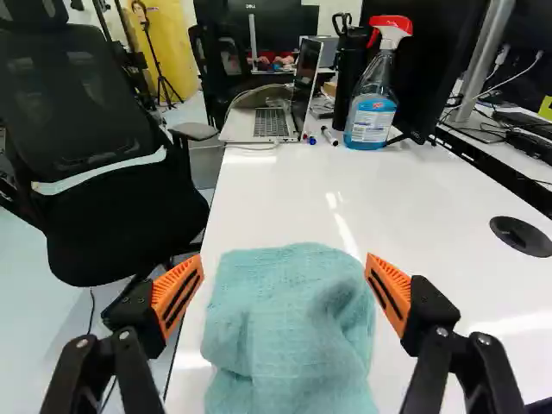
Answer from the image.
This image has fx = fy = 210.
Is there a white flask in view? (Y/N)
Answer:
N
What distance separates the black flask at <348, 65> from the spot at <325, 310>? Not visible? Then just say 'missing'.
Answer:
23.9 inches
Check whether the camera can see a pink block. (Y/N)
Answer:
N
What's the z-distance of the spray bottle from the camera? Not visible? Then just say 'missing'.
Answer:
19.1 inches
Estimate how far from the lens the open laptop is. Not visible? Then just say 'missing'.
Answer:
26.1 inches
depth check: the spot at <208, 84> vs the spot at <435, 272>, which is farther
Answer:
the spot at <208, 84>
